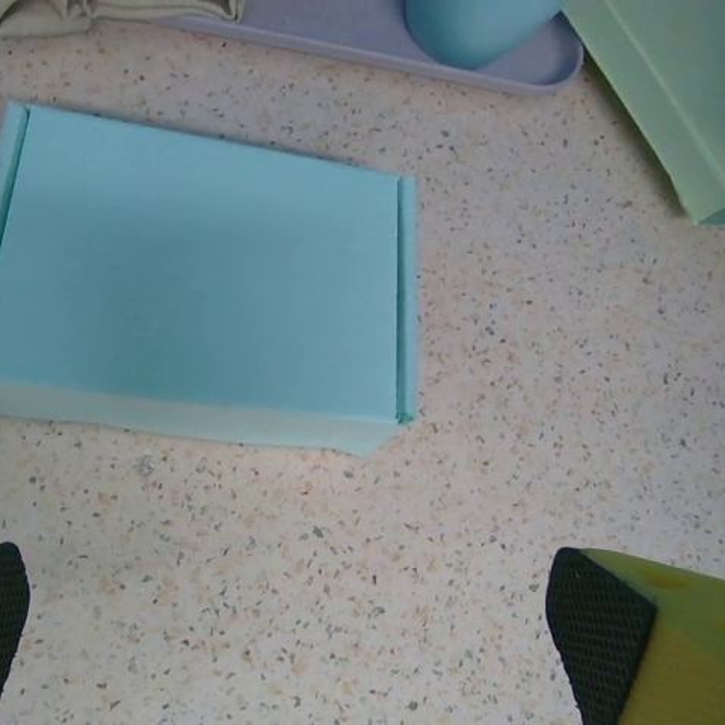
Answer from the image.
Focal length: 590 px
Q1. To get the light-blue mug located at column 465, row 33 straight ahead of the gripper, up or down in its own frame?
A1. Up

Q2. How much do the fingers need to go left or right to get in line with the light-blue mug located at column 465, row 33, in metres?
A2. Right: 0.084 m

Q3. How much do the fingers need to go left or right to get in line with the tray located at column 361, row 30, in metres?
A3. Right: 0.036 m

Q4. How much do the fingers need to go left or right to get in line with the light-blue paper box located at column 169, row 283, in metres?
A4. Left: 0.041 m

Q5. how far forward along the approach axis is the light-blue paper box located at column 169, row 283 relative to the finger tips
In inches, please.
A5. Approximately 4.8 in

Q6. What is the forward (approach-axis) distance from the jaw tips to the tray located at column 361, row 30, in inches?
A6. Approximately 10.8 in

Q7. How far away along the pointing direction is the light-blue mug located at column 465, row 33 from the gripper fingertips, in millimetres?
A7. Approximately 257 mm

